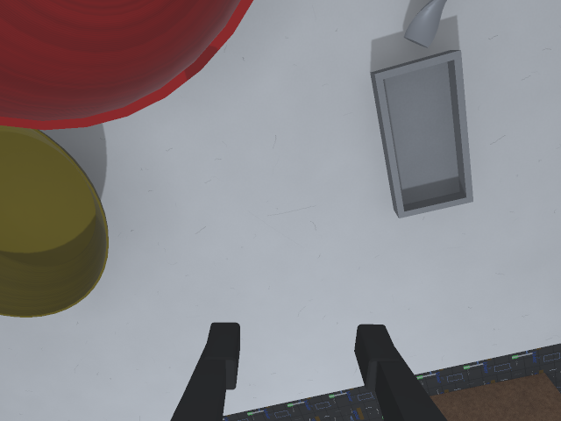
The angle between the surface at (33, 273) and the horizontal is 51°.
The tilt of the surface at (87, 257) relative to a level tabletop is 51°.
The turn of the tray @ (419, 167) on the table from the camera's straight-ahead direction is 20°.
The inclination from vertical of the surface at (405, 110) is 90°.
